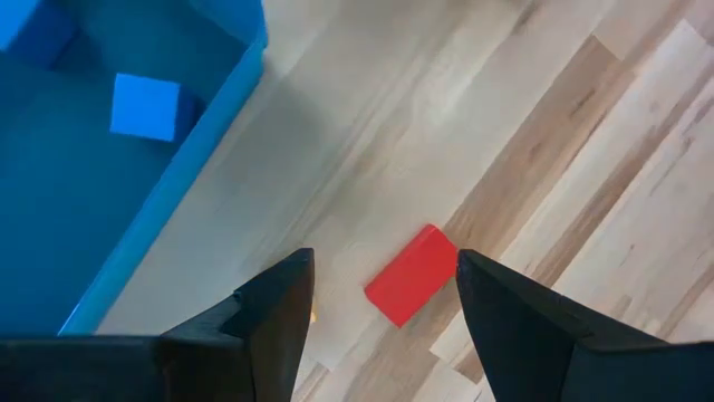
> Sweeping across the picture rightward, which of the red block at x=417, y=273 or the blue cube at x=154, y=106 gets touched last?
The red block.
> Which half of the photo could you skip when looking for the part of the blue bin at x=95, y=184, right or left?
Right.
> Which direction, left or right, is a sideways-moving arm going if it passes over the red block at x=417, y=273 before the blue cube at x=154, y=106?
Left.
